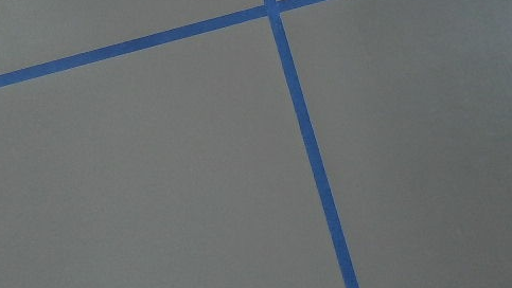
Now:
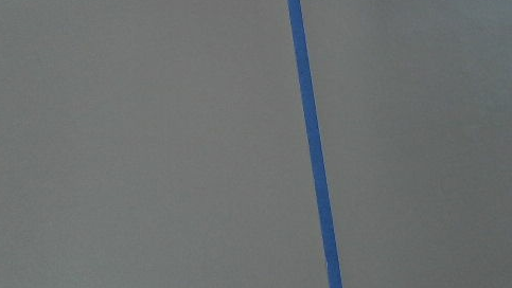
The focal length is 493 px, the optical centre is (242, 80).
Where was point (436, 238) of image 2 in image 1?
[461, 277]
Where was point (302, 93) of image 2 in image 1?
[307, 148]
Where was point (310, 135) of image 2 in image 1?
[320, 188]
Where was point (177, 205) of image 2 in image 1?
[198, 276]
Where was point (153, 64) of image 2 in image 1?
[158, 138]
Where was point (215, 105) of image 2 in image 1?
[223, 170]
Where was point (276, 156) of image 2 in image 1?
[289, 213]
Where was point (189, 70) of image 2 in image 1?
[194, 139]
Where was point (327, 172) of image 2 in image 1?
[342, 223]
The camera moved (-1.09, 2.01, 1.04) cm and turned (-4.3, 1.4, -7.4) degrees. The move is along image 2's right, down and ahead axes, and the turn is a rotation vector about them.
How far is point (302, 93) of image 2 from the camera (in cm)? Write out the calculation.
Same point in image 1: (307, 148)
Lens distortion: small
Corrected for the turn = (307, 148) rotated by (4.3, -1.4, 7.4) degrees = (288, 118)
Disparity in y = 118 - 93 = 25 px
Pixels from centre = 118 - 80 = 38 px
Depth = (focal length * move down - pixels from centre * move ahead) / disparity = (493 * 2.01 - 38 * 1.04) / 25 = (990.93 - 39.52) / 25 = 951.41 / 25 = 38.1 cm
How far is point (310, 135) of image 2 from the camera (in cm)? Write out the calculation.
Same point in image 1: (320, 188)
Lens distortion: small
Corrected for the turn = (320, 188) rotated by (4.3, -1.4, 7.4) degrees = (295, 158)
Disparity in y = 158 - 135 = 23 px
Pixels from centre = 158 - 80 = 78 px
Depth = (focal length * move down - pixels from centre * move ahead) / disparity = (493 * 2.01 - 78 * 1.04) / 23 = (990.93 - 81.12) / 23 = 909.81 / 23 = 39.6 cm
